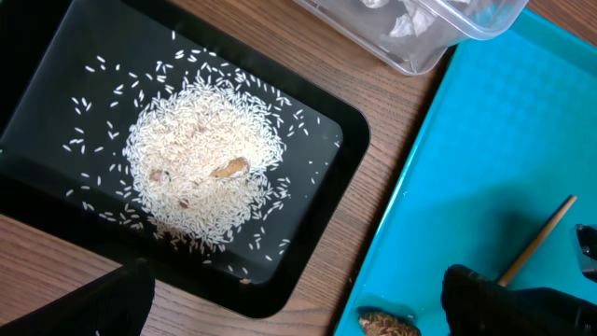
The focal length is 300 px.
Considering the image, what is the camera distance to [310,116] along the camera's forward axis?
10.56 inches

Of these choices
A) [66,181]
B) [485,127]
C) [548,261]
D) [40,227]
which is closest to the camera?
[40,227]

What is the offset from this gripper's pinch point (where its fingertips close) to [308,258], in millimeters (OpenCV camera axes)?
(8, 38, 148)

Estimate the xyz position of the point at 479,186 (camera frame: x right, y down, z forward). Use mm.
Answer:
(178, 17, 297)

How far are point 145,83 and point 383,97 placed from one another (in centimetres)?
20.7

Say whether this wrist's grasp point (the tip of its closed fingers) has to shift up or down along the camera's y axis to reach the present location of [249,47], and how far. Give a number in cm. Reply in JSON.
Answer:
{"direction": "up", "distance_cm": 12.3}

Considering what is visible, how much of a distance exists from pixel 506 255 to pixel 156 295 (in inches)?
13.51

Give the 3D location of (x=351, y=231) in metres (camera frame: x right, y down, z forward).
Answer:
(0.049, 0.058, 0.286)

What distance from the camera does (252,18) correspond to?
0.26 meters

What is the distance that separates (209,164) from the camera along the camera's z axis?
255 millimetres

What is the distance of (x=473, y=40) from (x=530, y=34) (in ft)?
0.18

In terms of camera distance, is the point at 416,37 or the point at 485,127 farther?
the point at 485,127

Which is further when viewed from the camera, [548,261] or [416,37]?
[548,261]

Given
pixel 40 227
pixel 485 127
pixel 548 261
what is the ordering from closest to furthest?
1. pixel 40 227
2. pixel 485 127
3. pixel 548 261

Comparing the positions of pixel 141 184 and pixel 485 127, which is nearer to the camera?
pixel 141 184

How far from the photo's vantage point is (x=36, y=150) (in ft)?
0.79

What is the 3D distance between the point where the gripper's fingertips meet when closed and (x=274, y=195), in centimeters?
17.6

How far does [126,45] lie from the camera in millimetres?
243

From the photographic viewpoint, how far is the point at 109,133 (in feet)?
0.81

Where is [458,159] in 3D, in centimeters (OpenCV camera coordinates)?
(15.4, -1.0, 29.1)

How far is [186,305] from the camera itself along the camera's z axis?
0.27m

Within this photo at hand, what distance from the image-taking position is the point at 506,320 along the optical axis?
0.223 ft

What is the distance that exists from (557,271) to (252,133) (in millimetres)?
349

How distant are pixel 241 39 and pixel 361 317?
0.27m

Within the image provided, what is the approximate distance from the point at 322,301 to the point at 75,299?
252mm

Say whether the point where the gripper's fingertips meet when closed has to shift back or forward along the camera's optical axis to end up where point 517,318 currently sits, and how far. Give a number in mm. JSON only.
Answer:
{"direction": "back", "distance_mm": 30}

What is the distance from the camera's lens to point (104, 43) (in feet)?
0.79
